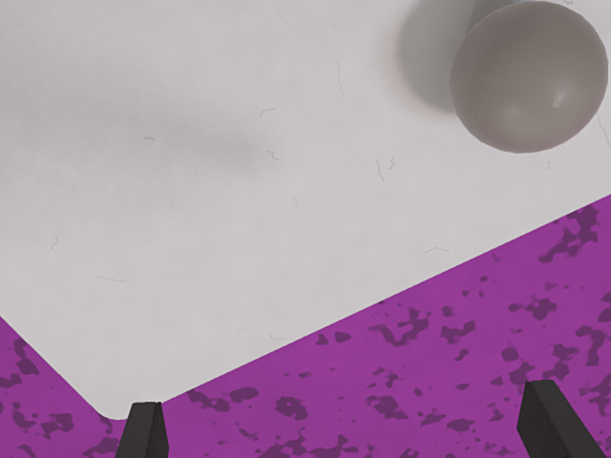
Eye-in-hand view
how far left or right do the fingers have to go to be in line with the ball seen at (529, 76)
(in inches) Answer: Right: 2.0 in
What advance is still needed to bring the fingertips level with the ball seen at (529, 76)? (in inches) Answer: ~2.4 in
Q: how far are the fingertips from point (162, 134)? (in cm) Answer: ~11.0 cm
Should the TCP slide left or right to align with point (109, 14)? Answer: Left
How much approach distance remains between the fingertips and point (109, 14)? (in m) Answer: ~0.098 m
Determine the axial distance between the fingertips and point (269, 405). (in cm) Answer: ~10.0 cm
